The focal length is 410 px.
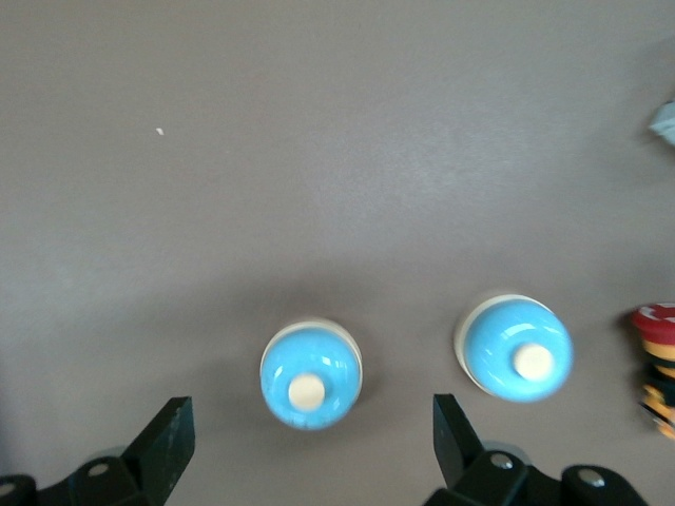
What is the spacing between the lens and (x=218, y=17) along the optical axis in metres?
0.25

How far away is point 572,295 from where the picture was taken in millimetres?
253

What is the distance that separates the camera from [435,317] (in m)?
0.26

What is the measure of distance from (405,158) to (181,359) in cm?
19.4

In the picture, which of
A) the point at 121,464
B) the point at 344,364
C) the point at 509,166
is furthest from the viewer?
the point at 509,166

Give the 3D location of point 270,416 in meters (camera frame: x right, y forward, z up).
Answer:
(-0.046, 0.268, -0.107)

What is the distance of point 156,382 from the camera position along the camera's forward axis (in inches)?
10.62

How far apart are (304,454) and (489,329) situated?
146 mm

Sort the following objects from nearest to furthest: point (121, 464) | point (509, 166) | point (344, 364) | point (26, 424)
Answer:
point (121, 464) → point (344, 364) → point (509, 166) → point (26, 424)

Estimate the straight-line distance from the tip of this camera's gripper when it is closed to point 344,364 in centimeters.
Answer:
6.6

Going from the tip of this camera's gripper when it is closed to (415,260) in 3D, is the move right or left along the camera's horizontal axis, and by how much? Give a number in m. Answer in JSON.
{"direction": "right", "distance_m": 0.058}

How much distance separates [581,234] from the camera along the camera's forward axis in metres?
0.25

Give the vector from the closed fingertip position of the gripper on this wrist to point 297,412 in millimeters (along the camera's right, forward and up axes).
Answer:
(-12, 61, -27)

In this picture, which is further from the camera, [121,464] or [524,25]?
[524,25]

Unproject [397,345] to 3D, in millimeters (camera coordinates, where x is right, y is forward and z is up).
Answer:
(36, 261, -58)

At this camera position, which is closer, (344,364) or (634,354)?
(344,364)

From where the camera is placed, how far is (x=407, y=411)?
0.864 feet

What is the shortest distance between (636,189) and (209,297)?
274 millimetres

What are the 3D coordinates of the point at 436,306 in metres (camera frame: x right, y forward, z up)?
(0.061, 0.258, -0.033)

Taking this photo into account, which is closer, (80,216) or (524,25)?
(524,25)

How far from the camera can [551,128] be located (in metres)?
0.25

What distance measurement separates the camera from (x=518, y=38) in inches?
9.60

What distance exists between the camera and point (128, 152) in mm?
261

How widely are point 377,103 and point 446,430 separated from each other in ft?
0.63

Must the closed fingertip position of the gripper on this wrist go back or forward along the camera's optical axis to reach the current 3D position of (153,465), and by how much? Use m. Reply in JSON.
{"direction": "back", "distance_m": 0.046}

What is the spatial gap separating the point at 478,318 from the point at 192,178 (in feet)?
0.65

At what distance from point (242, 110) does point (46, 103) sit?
0.13 m
